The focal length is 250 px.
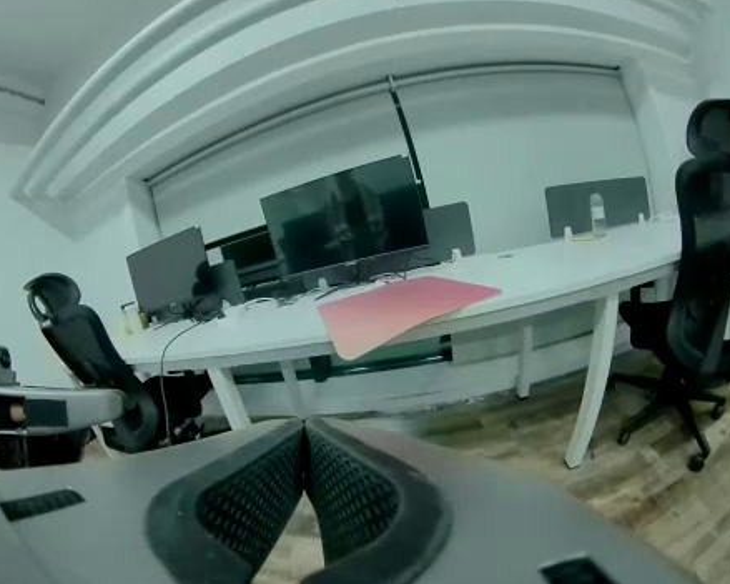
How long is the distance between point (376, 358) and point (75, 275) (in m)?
2.618

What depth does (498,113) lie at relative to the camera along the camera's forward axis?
4.017ft

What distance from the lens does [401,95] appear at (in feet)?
4.042

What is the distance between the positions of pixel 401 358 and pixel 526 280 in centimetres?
116.8

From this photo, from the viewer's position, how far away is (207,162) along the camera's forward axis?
4.344 feet

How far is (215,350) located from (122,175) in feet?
5.335

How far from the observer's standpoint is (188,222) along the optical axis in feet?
4.624

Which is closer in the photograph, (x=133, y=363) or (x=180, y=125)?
(x=133, y=363)

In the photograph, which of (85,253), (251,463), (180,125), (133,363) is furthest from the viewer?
(85,253)

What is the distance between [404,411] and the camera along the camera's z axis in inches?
53.17

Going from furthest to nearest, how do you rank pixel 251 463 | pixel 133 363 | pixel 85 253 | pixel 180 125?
1. pixel 85 253
2. pixel 180 125
3. pixel 133 363
4. pixel 251 463

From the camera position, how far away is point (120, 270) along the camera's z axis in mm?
1254

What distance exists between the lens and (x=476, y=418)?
118.9 cm

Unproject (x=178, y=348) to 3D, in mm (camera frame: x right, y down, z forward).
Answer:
(-639, 202, 710)

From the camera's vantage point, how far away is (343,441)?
80 millimetres

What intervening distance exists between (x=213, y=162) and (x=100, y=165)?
36.37 inches

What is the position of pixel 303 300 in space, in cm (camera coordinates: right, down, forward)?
(-25.9, 3.6, 104.3)

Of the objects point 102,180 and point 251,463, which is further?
point 102,180

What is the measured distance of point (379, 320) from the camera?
24.97 inches

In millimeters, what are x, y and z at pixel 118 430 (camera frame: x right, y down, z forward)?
(-990, 596, 651)

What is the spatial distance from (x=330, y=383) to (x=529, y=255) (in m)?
1.338

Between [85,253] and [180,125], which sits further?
[85,253]

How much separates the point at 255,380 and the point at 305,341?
146.2cm
